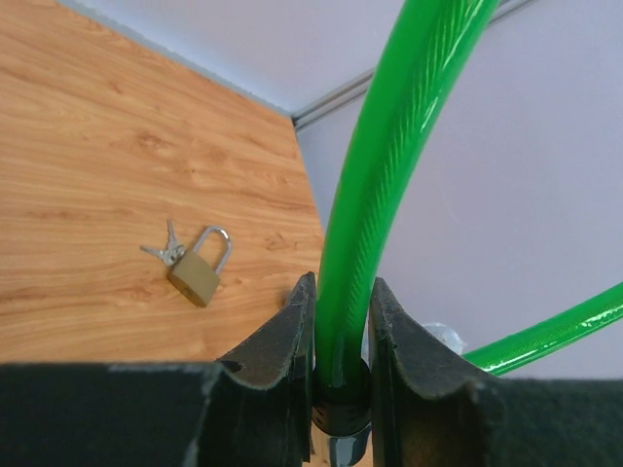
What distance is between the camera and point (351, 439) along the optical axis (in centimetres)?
11.3

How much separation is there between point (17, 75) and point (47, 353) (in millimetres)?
268

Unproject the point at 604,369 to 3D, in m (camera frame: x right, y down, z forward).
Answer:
(0.453, 0.210, 0.605)

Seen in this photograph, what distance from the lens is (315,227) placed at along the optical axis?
805 mm

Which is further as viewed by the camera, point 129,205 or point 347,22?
point 347,22

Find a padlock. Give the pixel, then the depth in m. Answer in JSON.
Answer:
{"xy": [194, 276], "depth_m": 0.498}

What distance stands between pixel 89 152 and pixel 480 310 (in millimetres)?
626

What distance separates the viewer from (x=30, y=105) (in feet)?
1.408

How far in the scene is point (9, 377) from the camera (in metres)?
0.036

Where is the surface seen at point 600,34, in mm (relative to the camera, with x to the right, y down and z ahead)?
(466, -323, 637)

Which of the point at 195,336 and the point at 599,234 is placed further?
the point at 599,234

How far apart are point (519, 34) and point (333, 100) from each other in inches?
14.57

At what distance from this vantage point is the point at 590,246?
2.055ft

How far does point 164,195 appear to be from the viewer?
1.725 feet

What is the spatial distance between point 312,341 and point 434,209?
0.711m

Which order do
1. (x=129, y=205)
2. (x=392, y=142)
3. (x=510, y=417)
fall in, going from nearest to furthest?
(x=510, y=417), (x=392, y=142), (x=129, y=205)

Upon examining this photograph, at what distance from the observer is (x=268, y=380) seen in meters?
0.066

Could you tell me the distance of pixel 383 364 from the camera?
0.288 ft
